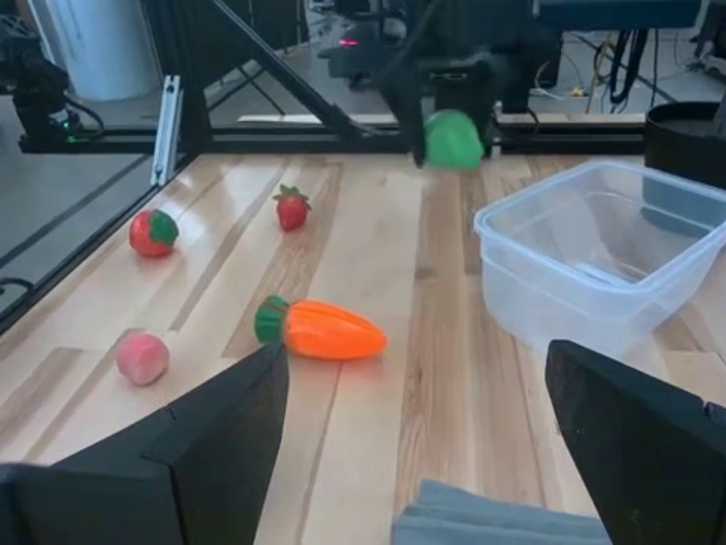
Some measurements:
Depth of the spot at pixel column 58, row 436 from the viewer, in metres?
0.303 m.
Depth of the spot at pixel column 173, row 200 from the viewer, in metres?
0.582 m.
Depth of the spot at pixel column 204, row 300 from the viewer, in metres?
0.414 m.
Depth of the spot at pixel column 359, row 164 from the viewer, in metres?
0.644 m.
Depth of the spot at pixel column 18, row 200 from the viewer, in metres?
2.802 m.
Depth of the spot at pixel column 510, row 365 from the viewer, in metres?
0.333 m.
